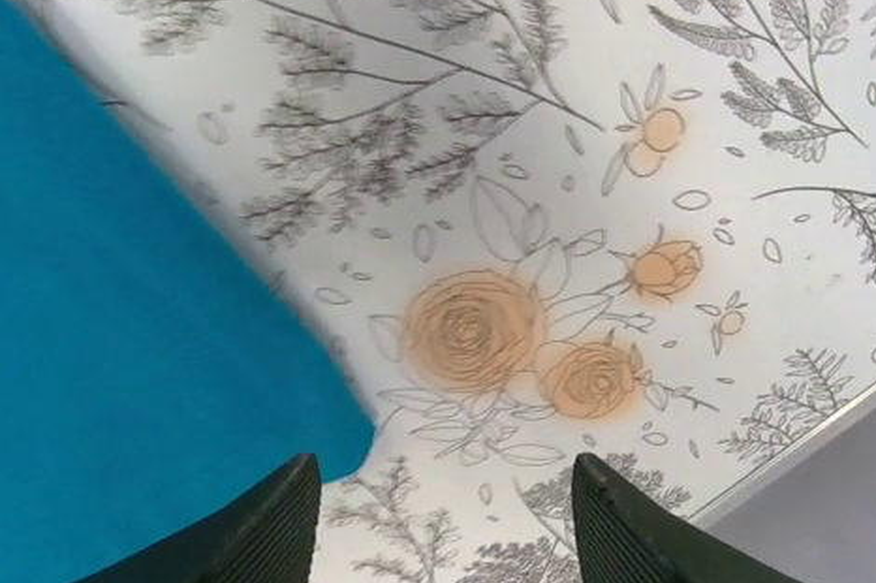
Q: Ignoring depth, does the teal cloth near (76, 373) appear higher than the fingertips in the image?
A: yes
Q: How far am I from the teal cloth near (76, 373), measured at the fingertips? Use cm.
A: 10.8 cm
